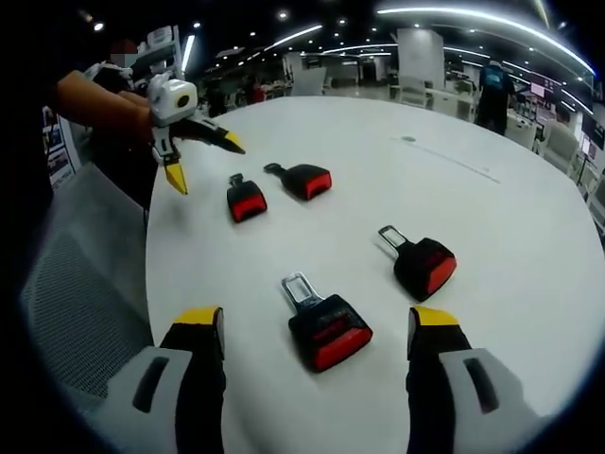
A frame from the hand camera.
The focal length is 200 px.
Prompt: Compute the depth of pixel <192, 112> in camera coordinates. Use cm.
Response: 25.3 cm

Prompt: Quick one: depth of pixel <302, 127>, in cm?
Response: 60.9 cm

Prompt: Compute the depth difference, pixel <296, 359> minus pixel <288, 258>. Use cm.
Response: -8.1 cm

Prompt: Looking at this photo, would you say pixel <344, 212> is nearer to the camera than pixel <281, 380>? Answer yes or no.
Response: no

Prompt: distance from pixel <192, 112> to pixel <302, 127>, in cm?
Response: 41.9 cm

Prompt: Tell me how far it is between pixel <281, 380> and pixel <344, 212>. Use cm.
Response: 20.7 cm

